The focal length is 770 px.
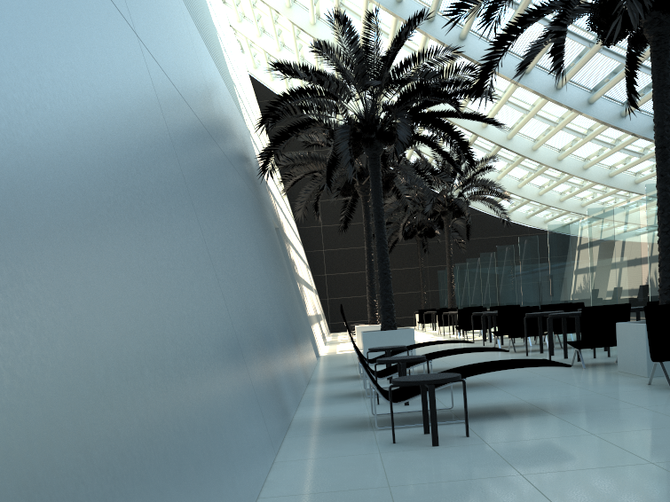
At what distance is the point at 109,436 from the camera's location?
243 cm

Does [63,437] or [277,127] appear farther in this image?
[277,127]

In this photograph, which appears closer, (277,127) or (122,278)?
(122,278)

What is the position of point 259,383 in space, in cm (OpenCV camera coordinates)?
(-63, 109, 636)

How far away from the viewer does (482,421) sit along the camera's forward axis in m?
6.75

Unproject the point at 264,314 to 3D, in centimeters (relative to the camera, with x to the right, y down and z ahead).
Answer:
(-79, 71, 866)

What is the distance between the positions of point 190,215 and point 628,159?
23.2 meters

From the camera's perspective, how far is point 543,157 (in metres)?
27.6

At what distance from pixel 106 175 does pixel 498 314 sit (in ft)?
45.2

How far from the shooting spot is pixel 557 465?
4719 mm

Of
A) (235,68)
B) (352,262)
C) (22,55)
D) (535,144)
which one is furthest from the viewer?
(352,262)

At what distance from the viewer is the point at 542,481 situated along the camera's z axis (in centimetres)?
433

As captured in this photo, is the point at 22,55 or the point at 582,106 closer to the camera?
the point at 22,55

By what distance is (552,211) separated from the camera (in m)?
36.8

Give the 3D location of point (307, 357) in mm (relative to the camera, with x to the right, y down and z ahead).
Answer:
(-503, 1923, 13953)

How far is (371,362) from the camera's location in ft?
39.7

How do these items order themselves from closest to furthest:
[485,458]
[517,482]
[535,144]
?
[517,482], [485,458], [535,144]

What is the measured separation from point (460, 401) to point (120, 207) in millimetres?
5481

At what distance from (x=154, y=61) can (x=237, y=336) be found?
7.62 feet

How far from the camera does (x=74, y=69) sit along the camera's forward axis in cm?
376

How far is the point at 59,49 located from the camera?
3632 mm

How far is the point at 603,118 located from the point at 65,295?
69.0 feet

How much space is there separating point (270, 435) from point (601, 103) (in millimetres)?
18212
